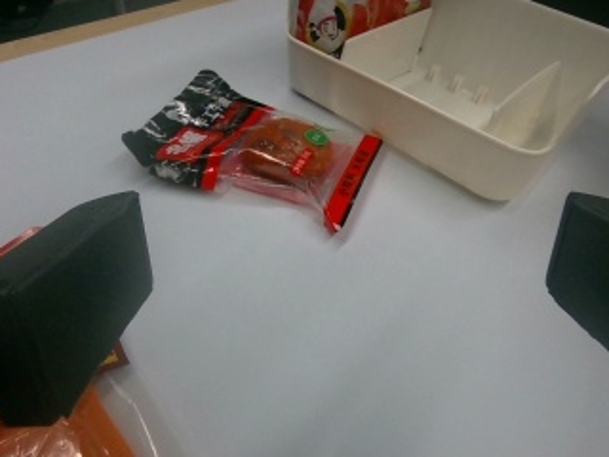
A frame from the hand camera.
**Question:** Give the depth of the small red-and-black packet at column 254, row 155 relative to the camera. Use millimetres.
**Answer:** 266

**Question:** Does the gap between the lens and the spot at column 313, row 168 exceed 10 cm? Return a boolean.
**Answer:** true

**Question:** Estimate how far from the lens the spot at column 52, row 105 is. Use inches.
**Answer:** 12.6

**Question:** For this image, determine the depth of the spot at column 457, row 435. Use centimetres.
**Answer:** 18.0

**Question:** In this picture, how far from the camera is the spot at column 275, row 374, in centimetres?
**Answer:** 19.2

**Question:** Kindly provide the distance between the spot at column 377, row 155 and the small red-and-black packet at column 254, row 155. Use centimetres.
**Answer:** 10.1

